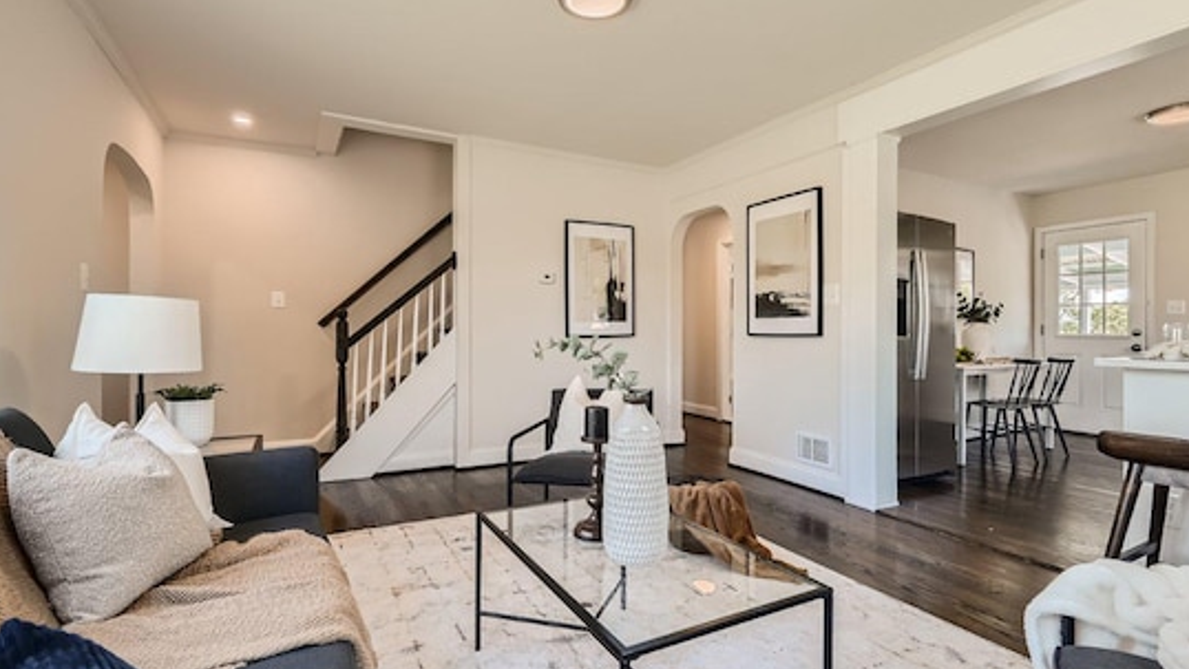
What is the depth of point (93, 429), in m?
1.484
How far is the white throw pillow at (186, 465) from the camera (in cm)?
174.5
